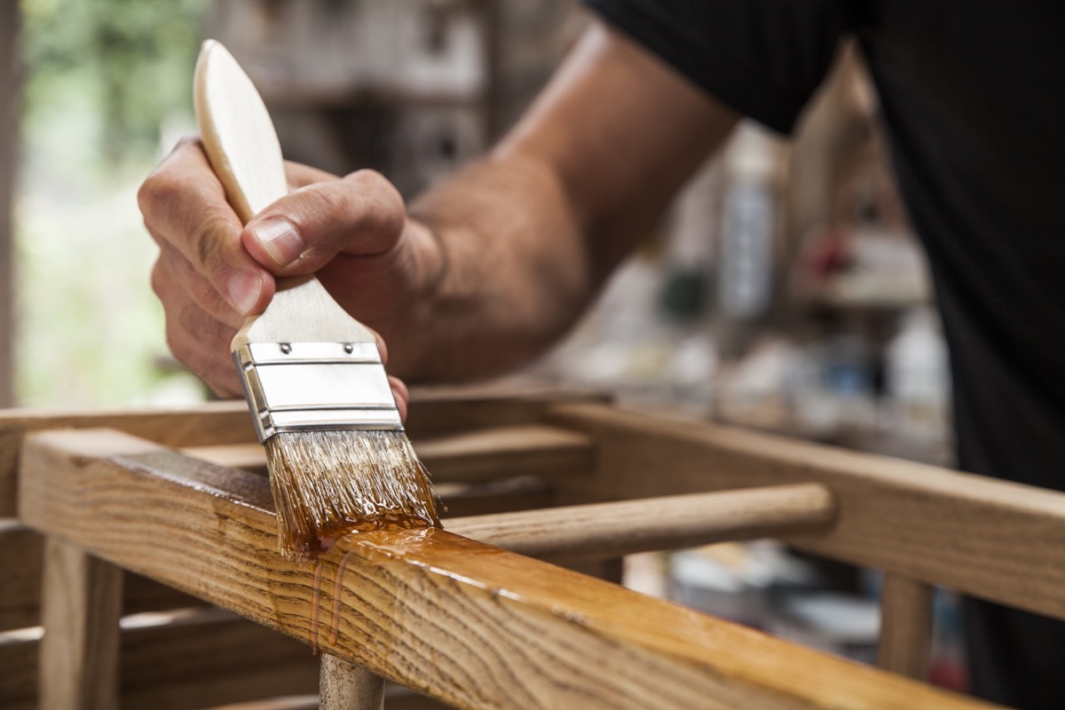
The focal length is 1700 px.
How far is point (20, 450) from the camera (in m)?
0.68
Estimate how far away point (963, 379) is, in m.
0.95
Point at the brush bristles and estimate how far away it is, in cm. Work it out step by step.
Location: (345, 485)
Endpoints: (271, 487), (428, 481)
Apparent span = √((428 - 271)² + (487 - 481)²) = 157 px
Actual span ≈ 5.0 cm
Distance from the camera = focal length × actual span / apparent span = 1700 × 5.0 / 157 = 54.1 cm
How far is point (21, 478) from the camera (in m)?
0.67
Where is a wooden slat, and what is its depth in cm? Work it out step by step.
Location: (462, 453)
Endpoints: (181, 450), (593, 453)
Apparent span = √((593 - 181)² + (453 - 450)²) = 412 px
Actual span ≈ 18.7 cm
Distance from the camera = focal length × actual span / apparent span = 1700 × 18.7 / 412 = 77.2 cm
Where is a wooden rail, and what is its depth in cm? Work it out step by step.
Location: (655, 522)
Endpoints: (453, 532), (834, 508)
Apparent span = √((834 - 453)² + (532 - 508)²) = 382 px
Actual span ≈ 14.2 cm
Distance from the camera = focal length × actual span / apparent span = 1700 × 14.2 / 382 = 63.2 cm
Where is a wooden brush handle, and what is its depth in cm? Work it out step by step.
Location: (254, 193)
Endpoints: (204, 42), (311, 342)
Apparent span = √((311 - 204)² + (342 - 42)²) = 319 px
Actual span ≈ 11.5 cm
Distance from the camera = focal length × actual span / apparent span = 1700 × 11.5 / 319 = 61.3 cm
